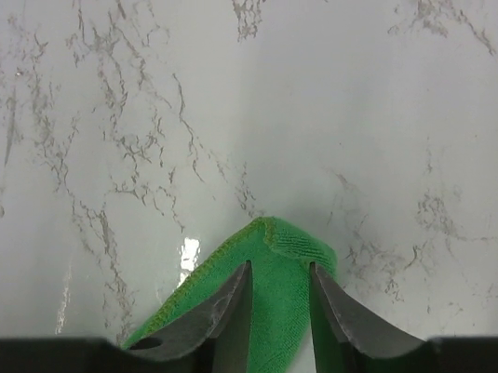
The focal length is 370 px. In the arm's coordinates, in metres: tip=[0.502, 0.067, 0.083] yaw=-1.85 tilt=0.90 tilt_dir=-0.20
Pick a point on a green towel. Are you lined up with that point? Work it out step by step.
Green towel: at (280, 250)
Going straight down, the gripper lands at: (288, 266)
Error right in the picture ≈ -0.004 m
Error up in the picture ≈ 0.009 m
Picture right, in the arm's axes = (cos(yaw), sin(yaw)) = (cos(-1.85), sin(-1.85)) = (-0.276, -0.961)
Picture up, in the arm's axes = (-sin(yaw), cos(yaw)) = (0.961, -0.276)
Move = error right × picture right + error up × picture up = -0.004 × (-0.276, -0.961) + 0.009 × (0.961, -0.276) = (0.010, 0.001) m
Target = tip + move = (0.502, 0.067) + (0.010, 0.001) = (0.512, 0.068) m
Distance to move = √(0.010² + 0.001²) = 0.010 m
Lined up (within 0.02 m)? 0.010 < 0.02, so yes
